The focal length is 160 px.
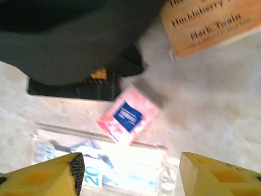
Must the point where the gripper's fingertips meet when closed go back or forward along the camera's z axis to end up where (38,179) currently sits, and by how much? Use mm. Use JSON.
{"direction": "back", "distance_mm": 21}

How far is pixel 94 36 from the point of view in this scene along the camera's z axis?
0.134 metres

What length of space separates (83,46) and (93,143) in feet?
0.536

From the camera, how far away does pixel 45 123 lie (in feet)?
0.901

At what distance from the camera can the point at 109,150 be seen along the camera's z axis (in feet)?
0.811

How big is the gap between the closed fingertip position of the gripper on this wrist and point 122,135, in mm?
119

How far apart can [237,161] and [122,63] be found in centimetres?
19.5

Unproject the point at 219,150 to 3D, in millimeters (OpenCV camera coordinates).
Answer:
(117, 67, 210)

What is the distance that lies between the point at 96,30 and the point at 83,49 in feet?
0.071

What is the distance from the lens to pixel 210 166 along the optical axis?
7.1cm

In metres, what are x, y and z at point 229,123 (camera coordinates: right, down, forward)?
(0.128, 0.030, 0.206)

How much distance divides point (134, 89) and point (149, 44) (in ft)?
0.227

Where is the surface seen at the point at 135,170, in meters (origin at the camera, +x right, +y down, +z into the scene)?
(0.007, 0.106, 0.238)

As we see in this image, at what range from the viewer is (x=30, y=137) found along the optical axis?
284mm

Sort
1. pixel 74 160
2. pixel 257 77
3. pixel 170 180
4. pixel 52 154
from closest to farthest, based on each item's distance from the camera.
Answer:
pixel 74 160
pixel 257 77
pixel 170 180
pixel 52 154

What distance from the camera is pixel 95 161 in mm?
253

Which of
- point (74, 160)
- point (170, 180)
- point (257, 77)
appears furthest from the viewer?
point (170, 180)

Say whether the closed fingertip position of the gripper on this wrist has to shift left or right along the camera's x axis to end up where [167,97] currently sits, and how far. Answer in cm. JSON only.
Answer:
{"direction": "right", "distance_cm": 5.0}

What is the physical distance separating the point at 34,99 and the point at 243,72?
32.1cm

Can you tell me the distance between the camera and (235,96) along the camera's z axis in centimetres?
20.3

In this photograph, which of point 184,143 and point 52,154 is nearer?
point 184,143

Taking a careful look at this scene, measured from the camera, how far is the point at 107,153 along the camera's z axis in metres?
0.248

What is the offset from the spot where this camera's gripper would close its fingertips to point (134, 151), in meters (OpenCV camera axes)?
(0.004, 0.041, 0.145)

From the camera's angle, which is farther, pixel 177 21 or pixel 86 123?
pixel 86 123

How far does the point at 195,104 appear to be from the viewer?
21.5 cm

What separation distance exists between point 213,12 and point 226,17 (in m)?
0.015

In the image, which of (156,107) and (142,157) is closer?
(156,107)
